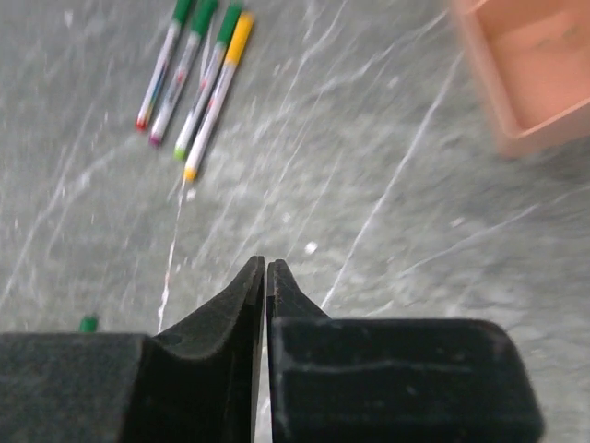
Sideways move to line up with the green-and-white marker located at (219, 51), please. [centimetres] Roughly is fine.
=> 5 centimetres left
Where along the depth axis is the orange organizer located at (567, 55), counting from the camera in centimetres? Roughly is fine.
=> 25 centimetres
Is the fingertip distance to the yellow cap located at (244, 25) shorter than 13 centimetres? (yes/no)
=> No
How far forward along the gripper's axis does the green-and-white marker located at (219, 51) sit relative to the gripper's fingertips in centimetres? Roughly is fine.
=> 24 centimetres
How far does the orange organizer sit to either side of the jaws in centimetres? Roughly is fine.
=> 18 centimetres right
